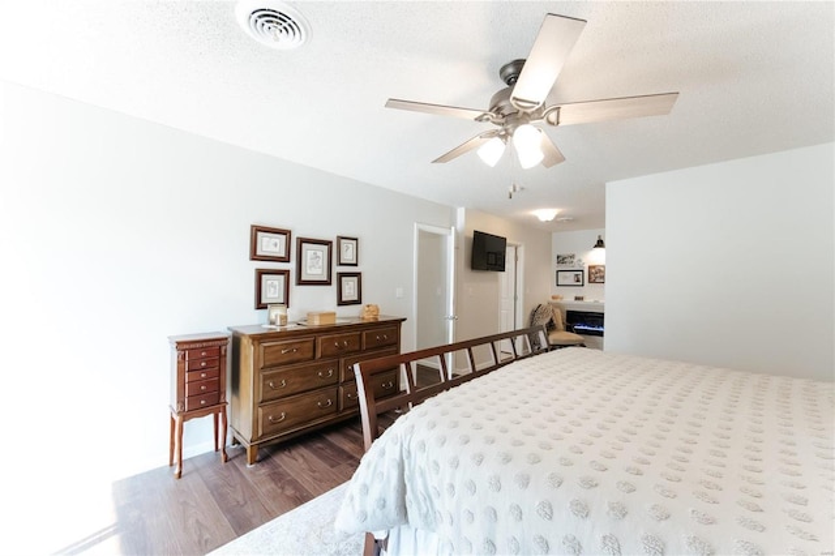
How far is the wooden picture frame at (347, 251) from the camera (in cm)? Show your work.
Opposite edges: (347, 236), (347, 266)
Physical span ~ 30.0 cm
Apparent span = 266 - 236 = 30 px
Focal length ~ 330 px
Distance = focal length * physical span / apparent span = 330 * 30.0 / 30 = 330.0 cm
